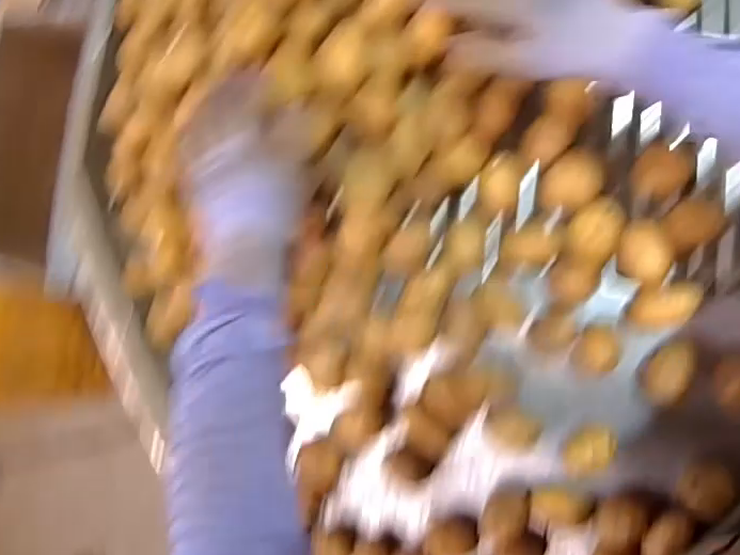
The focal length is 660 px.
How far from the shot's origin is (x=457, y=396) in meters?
0.61

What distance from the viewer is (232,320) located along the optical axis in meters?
0.42

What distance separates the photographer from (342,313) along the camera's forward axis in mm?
628

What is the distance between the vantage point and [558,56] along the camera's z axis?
15.99 inches

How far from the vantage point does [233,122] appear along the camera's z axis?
1.610ft

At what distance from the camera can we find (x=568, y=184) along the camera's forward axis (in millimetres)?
565

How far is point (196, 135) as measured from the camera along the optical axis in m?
0.51

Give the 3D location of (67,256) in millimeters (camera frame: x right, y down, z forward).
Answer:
(-391, -10, 784)

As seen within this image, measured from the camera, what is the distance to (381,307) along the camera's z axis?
0.66 m

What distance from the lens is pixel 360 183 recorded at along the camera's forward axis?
589mm
